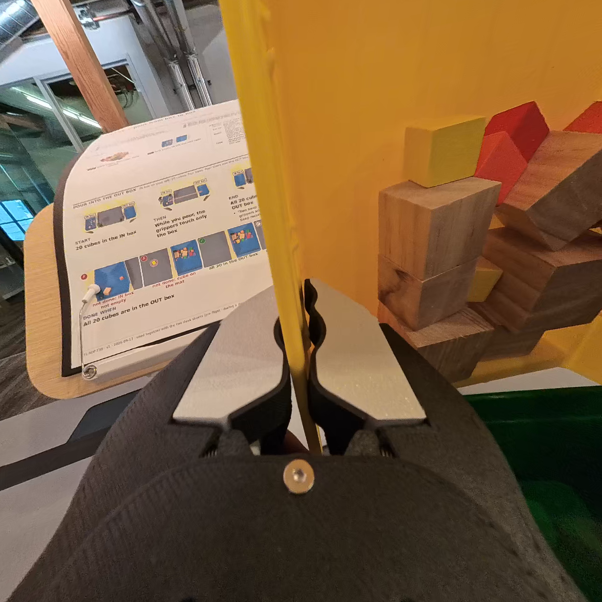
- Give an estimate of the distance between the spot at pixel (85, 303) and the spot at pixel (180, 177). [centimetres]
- 17.6 centimetres
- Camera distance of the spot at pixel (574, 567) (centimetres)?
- 17.8 centimetres
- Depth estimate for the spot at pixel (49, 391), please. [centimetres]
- 24.0 centimetres
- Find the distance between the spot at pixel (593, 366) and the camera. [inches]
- 7.3 inches
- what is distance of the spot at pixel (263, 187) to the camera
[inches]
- 2.5 inches
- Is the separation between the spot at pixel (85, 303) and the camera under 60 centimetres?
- Yes
